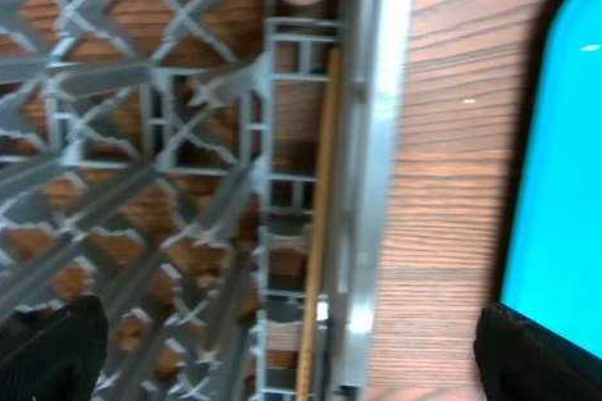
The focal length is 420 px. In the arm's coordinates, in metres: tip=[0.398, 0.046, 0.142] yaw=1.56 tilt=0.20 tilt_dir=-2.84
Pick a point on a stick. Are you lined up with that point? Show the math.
Stick: pixel (323, 183)
Spot straight below the gripper: (307, 167)
Offset right in the image ≈ 0.008 m
Offset up in the image ≈ -0.005 m
Image right, in the arm's axes = (cos(yaw), sin(yaw)) = (cos(1.56), sin(1.56)) = (0.011, 1.000)
Image up, in the arm's axes = (-sin(yaw), cos(yaw)) = (-1.000, 0.011)
Move = offset right × image right + offset up × image up = 0.008 × (0.011, 1.000) + (-0.005) × (-1.000, 0.011) = (0.005, 0.008) m
Goal = tip + move = (0.398, 0.046) + (0.005, 0.008) = (0.403, 0.054) m
Length of the move = √(0.005² + 0.008²) = 0.009 m
Lined up (within 0.02 m)? 0.009 < 0.02, so yes
